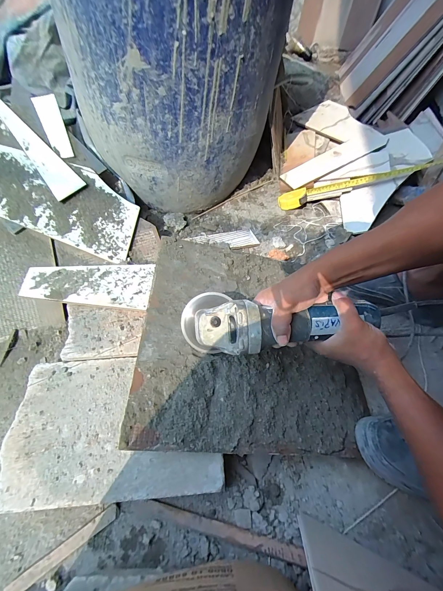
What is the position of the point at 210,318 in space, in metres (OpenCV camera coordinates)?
(-0.015, 0.031, 0.347)

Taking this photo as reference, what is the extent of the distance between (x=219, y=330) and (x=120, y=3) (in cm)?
53.6

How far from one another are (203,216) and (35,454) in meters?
0.635

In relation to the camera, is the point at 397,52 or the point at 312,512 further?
the point at 397,52

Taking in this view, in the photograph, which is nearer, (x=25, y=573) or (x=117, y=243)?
(x=25, y=573)

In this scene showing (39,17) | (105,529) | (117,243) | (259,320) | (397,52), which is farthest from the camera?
(397,52)

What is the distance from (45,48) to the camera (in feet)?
2.329

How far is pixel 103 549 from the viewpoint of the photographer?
1.180ft

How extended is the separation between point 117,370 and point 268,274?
0.352 m

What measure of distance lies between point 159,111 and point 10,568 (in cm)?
76.2

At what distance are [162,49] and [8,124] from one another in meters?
0.453

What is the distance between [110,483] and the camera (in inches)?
13.60

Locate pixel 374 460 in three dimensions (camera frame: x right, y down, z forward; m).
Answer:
(0.220, 0.237, 0.371)

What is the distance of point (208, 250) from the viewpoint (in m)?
0.566

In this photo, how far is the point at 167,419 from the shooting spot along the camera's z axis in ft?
1.154

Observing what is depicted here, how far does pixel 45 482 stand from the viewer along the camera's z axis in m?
0.342

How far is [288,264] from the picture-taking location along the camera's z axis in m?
0.610

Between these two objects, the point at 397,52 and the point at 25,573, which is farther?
the point at 397,52

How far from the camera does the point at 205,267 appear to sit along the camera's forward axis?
537 millimetres

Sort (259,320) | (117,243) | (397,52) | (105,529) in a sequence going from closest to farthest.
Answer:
(259,320) → (105,529) → (117,243) → (397,52)

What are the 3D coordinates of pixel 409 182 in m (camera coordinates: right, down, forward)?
(0.535, -0.321, 0.734)

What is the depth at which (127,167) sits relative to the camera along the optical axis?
0.634 metres

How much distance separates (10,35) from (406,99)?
1.242m
